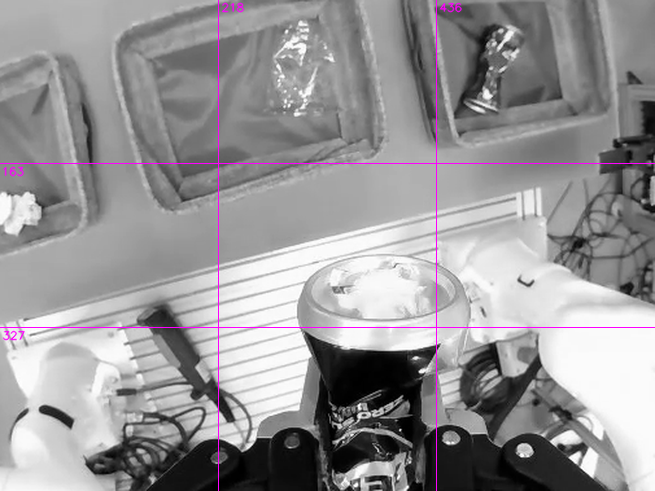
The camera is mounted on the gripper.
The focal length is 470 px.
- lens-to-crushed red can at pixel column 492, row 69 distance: 0.569 meters.
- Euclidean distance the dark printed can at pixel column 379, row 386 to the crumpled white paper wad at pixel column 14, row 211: 0.573 meters.
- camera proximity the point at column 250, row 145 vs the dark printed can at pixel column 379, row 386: The dark printed can at pixel column 379, row 386.
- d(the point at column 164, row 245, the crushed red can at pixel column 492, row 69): 0.491 meters.
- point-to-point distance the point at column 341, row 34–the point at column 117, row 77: 0.276 meters.
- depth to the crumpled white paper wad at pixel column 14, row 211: 0.509 meters.
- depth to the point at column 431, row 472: 0.093 meters.
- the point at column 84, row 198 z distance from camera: 0.485 meters.
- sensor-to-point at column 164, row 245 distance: 0.595 meters.
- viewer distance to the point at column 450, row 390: 0.944 meters.
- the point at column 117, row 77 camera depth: 0.445 meters.
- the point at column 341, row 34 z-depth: 0.552 meters.
